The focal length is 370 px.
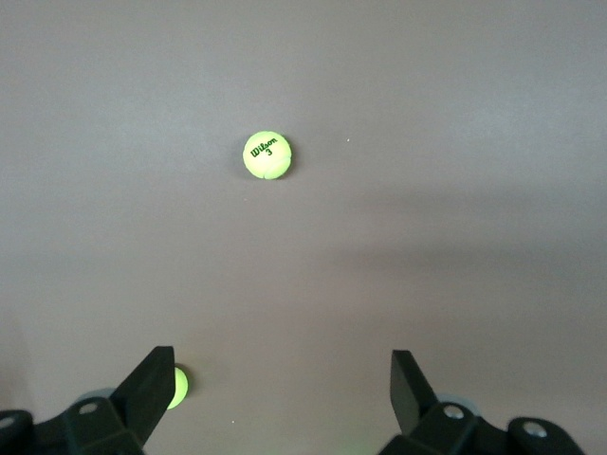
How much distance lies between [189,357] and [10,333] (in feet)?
1.03

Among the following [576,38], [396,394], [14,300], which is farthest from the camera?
[14,300]

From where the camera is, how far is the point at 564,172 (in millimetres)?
565

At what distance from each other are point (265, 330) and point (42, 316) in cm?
38.8

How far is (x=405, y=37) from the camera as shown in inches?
21.01

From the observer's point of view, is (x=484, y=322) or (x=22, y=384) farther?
(x=22, y=384)

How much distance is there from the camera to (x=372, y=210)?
1.915ft

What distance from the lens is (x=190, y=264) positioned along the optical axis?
1.992 feet

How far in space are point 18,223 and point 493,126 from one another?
2.538ft

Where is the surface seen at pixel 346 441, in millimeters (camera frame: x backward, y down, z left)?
(-665, 382, -73)

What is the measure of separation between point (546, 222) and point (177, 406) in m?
0.70

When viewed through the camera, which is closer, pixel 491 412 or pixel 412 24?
pixel 412 24

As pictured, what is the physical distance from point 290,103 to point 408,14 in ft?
0.69

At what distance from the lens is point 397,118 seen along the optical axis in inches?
21.89

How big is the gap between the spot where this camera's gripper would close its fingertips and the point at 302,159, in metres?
0.44

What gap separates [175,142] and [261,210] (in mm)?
169

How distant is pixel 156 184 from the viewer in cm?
58.3

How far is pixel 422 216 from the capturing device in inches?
22.97

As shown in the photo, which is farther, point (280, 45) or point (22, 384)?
point (22, 384)

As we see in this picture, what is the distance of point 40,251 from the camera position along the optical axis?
0.61 meters

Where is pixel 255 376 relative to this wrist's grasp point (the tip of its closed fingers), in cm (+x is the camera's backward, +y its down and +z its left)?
(-48.0, 19.3, 7.9)

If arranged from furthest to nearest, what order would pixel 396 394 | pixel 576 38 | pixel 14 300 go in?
pixel 14 300, pixel 576 38, pixel 396 394

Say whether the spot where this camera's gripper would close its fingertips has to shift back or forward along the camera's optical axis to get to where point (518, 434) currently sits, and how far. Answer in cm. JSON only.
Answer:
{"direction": "back", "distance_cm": 7.0}

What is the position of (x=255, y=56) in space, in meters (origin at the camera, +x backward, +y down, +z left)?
(-0.543, -0.260, 0.075)

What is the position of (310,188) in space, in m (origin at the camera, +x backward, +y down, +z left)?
(-0.579, -0.068, -0.007)

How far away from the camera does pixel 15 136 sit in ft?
1.88

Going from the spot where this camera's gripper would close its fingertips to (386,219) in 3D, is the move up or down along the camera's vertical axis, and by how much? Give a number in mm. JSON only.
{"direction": "up", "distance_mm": 82}
